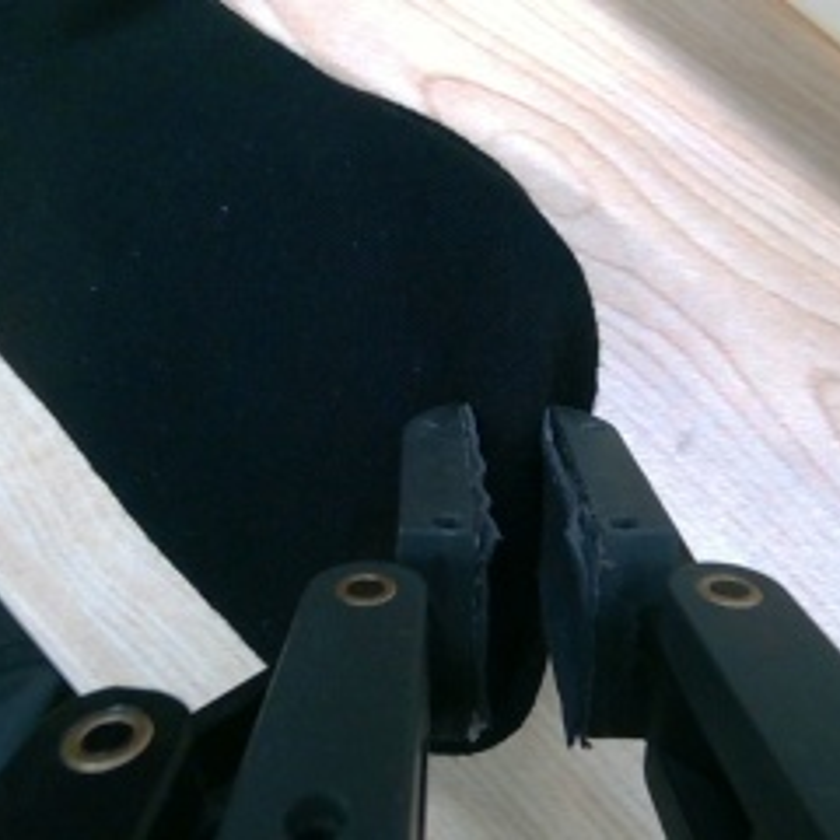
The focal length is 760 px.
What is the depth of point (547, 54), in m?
0.16
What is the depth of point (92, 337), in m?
0.14
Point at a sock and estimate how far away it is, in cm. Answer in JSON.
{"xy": [253, 271], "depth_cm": 12.8}
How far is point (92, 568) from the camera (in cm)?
14.2
